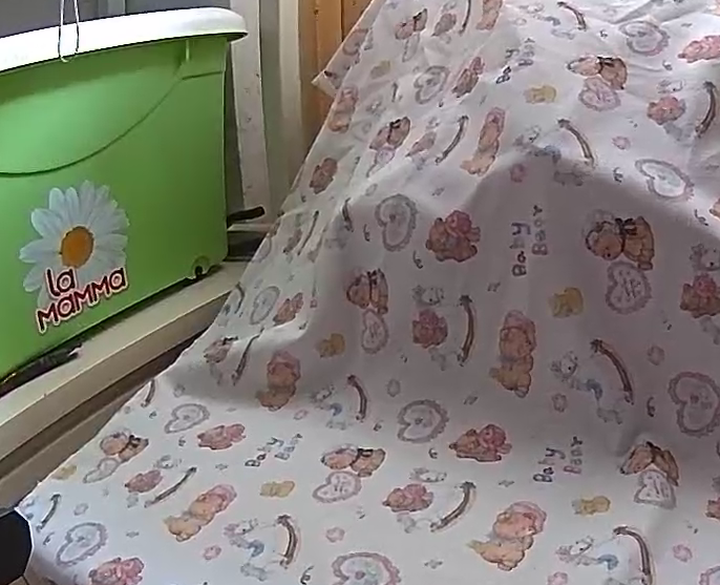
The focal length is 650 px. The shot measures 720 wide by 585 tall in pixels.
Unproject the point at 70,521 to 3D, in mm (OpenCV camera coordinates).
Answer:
(-176, 116, 335)

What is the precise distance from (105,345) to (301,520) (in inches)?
12.46

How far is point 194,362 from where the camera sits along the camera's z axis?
18.22 inches

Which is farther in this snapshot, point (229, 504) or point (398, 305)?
point (398, 305)

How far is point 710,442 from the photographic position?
30.2 cm

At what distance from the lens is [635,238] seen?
312 mm

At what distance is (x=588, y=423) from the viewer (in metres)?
0.33

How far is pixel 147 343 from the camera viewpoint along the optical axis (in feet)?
1.82

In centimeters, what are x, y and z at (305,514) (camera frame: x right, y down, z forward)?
(-3.0, 10.9, 31.4)

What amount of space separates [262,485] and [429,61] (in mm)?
322

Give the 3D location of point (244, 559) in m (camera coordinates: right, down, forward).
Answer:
(-0.060, 0.121, 0.286)

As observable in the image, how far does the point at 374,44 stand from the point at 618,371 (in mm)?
366

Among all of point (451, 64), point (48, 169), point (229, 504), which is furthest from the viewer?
point (48, 169)

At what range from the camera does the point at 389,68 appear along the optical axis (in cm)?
52.6

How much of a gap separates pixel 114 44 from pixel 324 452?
385 millimetres

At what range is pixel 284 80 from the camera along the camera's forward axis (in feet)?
2.12

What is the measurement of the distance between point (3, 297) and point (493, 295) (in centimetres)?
39.2

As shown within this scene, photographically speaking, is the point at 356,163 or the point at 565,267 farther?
the point at 356,163

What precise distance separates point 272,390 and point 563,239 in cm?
21.9

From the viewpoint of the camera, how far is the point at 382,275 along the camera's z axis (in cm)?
40.8

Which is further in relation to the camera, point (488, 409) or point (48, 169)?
point (48, 169)

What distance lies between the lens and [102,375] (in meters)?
0.52

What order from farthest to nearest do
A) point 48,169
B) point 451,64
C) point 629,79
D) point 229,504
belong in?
point 48,169 > point 451,64 > point 629,79 > point 229,504
